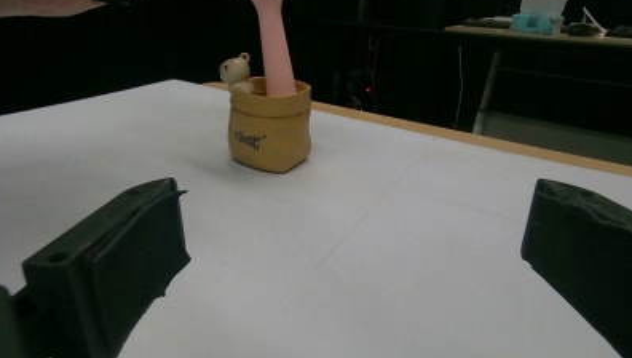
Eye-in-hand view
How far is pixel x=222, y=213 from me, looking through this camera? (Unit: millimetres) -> roughly 278 millimetres
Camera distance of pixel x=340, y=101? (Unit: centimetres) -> roughly 197.5 centimetres
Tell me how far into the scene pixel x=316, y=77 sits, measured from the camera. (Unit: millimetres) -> roughly 1796 millimetres
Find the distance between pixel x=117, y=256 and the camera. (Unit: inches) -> roughly 2.4 inches
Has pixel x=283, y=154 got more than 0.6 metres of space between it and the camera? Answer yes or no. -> no
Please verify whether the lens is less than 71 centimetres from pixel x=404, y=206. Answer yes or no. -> yes
